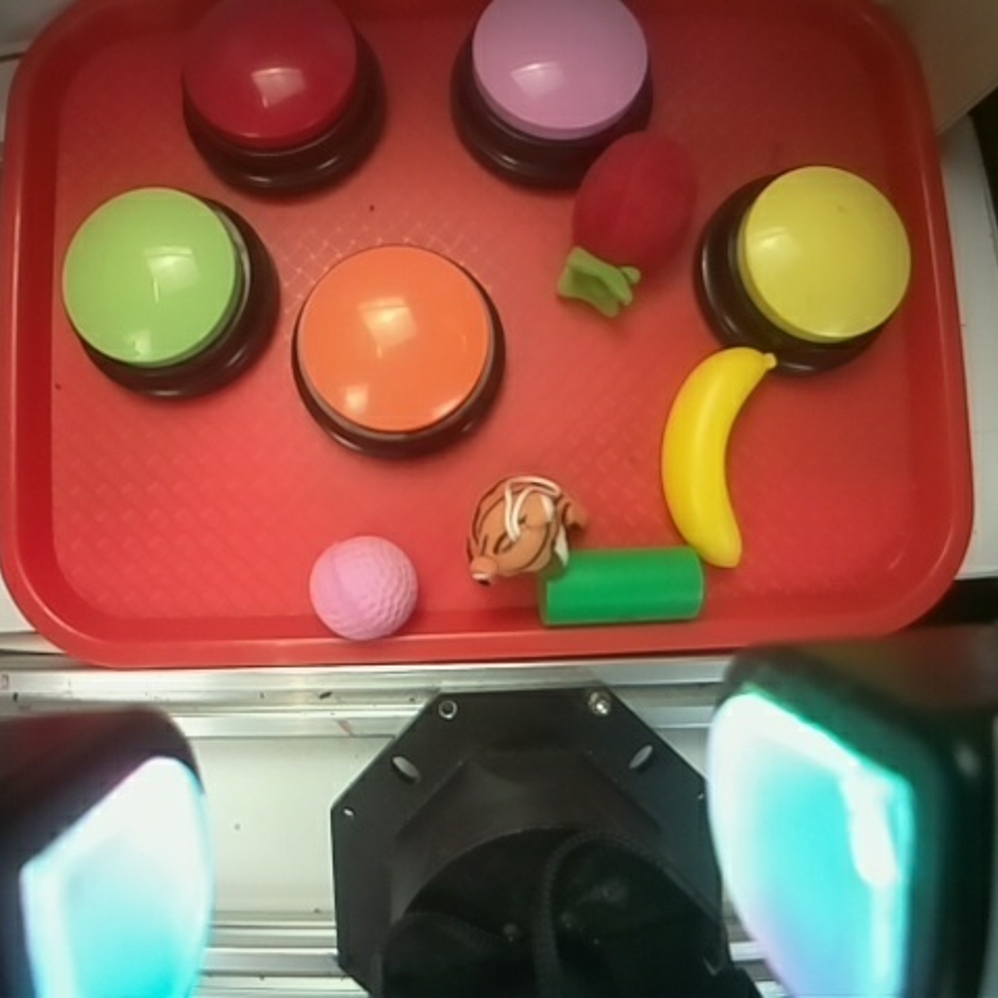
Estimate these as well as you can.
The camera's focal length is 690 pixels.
Taking the top-left corner as the origin, which would have the maximum y pixel coordinate, the banana or the yellow button at (822,254)?
the banana
If x increases rightward in the image, is the image x of the yellow button at (822,254) minus the image x of the green cylinder at (622,583) negative or positive?
positive
Reading the picture like a line of English text, which of the green cylinder at (622,583) or the yellow button at (822,254) would you reach last?
the yellow button
Is a right pan the correct fix for the banana being off-centre?
yes
In standard image coordinates, is the x value of the banana greater than half the image width?
yes
